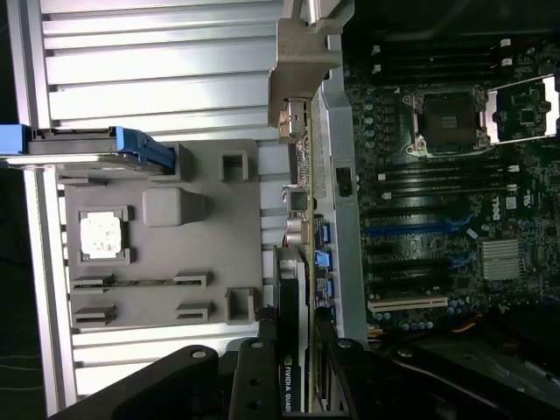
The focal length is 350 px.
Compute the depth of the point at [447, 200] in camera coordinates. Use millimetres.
about 385 mm
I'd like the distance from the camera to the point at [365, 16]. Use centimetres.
about 32.5 cm
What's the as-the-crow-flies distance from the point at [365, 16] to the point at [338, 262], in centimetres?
about 24.4 cm
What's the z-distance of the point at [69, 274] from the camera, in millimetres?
about 388 mm
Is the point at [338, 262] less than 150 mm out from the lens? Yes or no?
no
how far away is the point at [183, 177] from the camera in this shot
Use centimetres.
about 36.1 cm
